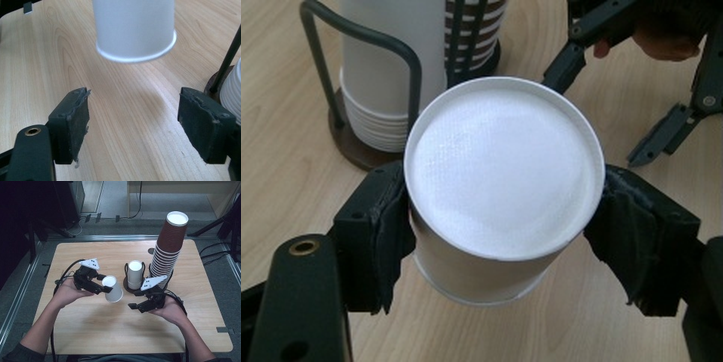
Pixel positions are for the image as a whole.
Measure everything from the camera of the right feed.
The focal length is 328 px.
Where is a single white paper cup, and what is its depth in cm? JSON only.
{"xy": [502, 188], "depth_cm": 8.7}
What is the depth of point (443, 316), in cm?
22.3
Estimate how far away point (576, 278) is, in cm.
25.0
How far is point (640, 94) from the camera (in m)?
0.35
